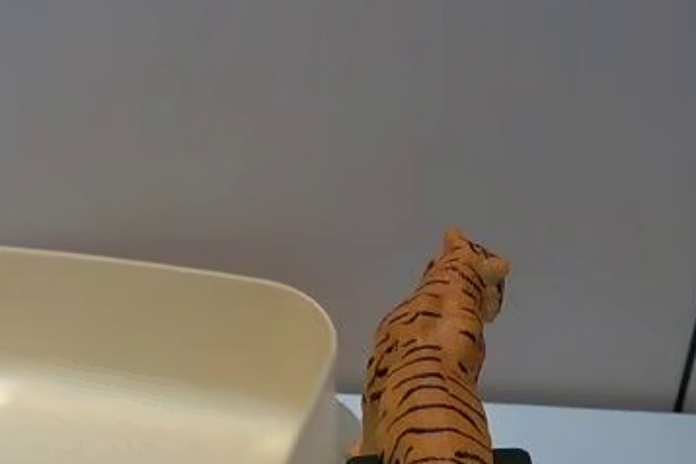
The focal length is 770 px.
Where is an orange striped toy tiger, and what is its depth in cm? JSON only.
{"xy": [435, 412], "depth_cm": 16.0}
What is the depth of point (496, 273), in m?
0.190
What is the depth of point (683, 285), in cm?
34.6
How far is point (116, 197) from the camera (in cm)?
35.0
